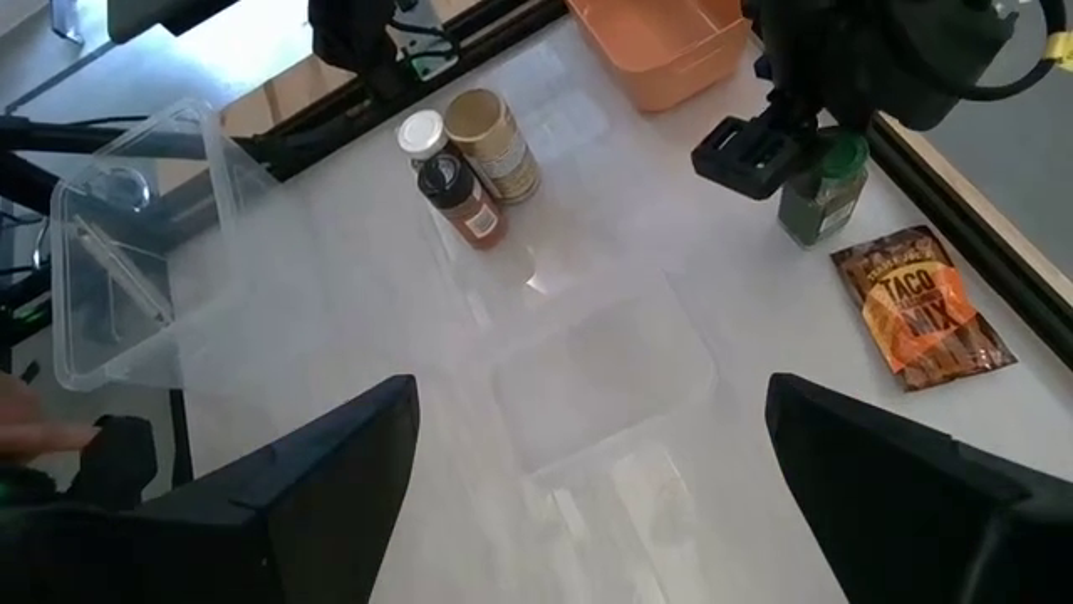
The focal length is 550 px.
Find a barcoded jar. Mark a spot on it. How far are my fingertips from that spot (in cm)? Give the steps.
Where the fingertips would meet: pixel (599, 395), depth ≈ 10.9 cm
Barcoded jar: pixel (448, 183), depth ≈ 46.5 cm
Ahead = object depth - fingertip depth = 46.5 - 10.9 = 35.6 cm
Right of the fingertips ≈ -9.4 cm
Down from the fingertips ≈ -12.0 cm
Total distance = √(ahead² + right² + down²) = √(35.6² + (-9.4)² + (-12.0)²) = 38.7 cm
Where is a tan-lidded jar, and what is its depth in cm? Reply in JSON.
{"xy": [482, 126], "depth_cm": 47.5}
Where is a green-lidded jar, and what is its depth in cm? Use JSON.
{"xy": [822, 192], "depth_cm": 38.4}
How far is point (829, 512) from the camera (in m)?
0.086
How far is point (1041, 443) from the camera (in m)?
0.374
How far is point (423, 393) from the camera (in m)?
0.518
